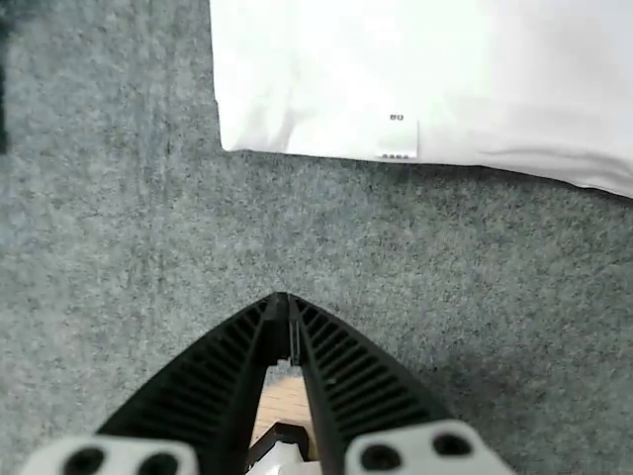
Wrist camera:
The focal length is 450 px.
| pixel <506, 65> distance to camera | 16.0 centimeters |
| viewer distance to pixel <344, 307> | 18.8 centimeters |
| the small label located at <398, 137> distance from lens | 16.1 centimeters |
